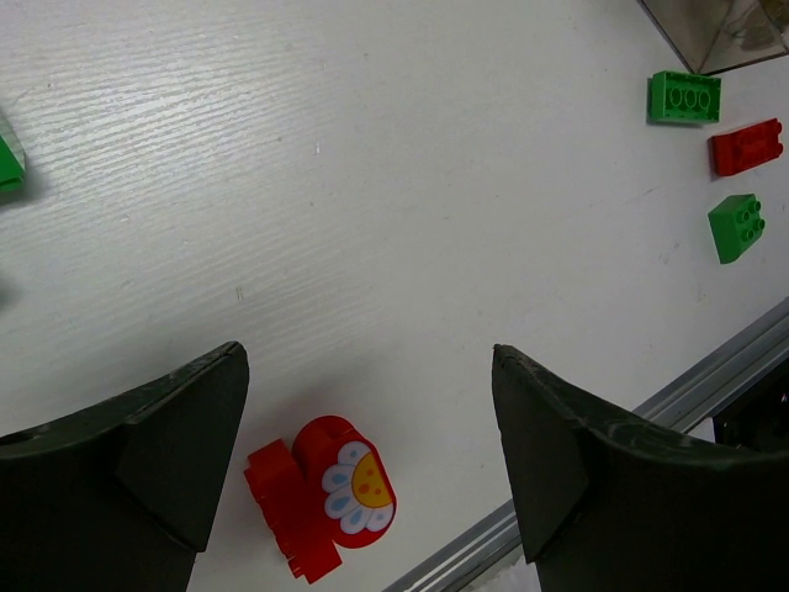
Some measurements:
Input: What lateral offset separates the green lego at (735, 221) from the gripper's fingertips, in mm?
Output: 277 mm to the right
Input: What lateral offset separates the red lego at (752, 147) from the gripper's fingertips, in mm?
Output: 287 mm to the right
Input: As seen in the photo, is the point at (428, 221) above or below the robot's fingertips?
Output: above
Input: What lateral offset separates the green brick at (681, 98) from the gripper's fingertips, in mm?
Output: 214 mm to the right
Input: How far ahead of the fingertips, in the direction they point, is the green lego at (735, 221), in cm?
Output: 20.4 cm
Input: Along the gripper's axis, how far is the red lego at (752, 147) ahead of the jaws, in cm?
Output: 24.6 cm
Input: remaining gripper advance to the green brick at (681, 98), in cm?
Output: 24.6 cm
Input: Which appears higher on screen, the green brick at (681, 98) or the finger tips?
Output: the green brick at (681, 98)
